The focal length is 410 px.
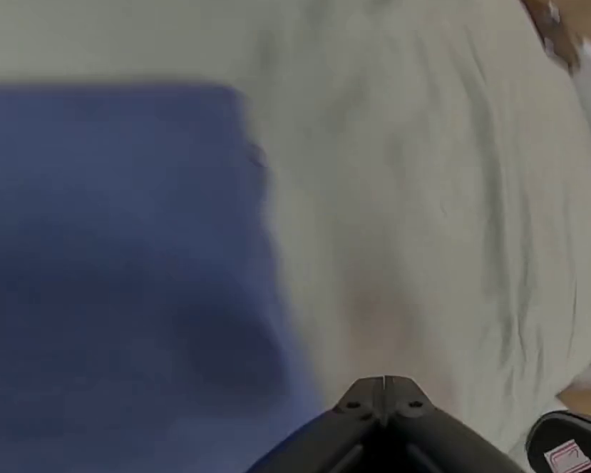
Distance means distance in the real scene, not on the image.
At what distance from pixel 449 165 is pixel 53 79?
25.3 cm

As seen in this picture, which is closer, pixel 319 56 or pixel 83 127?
pixel 83 127

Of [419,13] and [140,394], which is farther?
[419,13]

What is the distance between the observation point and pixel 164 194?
161mm

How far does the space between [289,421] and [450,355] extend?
0.392 ft

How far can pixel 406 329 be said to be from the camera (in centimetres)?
21.8

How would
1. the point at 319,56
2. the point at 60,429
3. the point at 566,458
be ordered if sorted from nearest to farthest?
the point at 60,429, the point at 566,458, the point at 319,56

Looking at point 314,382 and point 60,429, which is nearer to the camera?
point 60,429

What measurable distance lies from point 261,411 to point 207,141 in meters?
0.118

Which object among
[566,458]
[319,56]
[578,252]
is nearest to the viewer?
[566,458]

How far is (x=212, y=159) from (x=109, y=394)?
4.12 inches

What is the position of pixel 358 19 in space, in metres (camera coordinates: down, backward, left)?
(-0.154, -0.259, -0.039)

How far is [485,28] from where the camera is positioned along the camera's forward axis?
15.25 inches

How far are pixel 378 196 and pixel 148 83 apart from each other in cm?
13.9

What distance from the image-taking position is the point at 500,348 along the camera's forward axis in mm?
260

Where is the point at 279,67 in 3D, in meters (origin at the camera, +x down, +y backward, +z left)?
(-0.092, -0.212, 0.011)

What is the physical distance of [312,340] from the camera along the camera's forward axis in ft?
0.612

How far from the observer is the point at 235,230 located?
17.4cm

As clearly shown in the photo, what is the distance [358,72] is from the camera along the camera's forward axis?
0.246m

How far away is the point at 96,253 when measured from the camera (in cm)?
14.2

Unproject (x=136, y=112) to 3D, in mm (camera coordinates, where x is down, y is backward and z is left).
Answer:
(-52, -164, 70)

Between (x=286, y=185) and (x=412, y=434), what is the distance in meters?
0.141

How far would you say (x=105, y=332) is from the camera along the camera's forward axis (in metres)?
0.137
